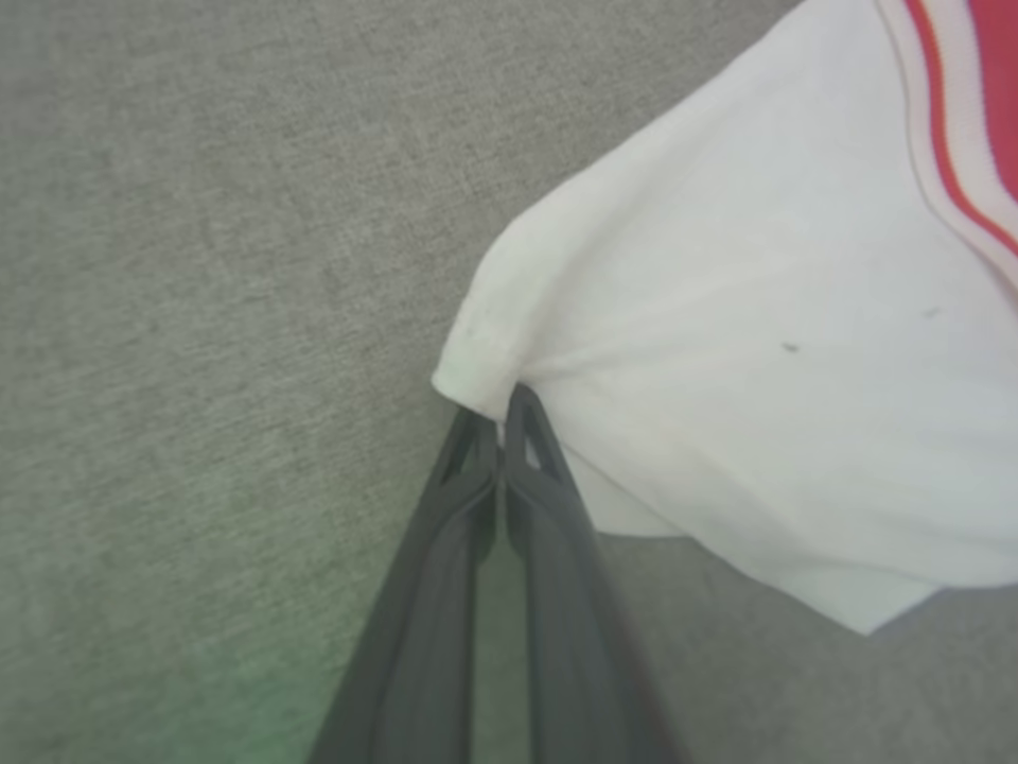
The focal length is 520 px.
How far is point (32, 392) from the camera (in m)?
0.096
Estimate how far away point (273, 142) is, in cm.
11.2
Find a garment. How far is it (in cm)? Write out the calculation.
Position in the image: (827, 404)
Edge pixels: (647, 127), (890, 619)
Size in pixels = √((890 − 647)² + (619 − 127)²) = 549 px
Real size ≈ 11.3 cm
Depth = focal length × real size ÷ size in pixels = 520 × 11.3 ÷ 549 = 10.7 cm
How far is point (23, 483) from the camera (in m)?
0.092
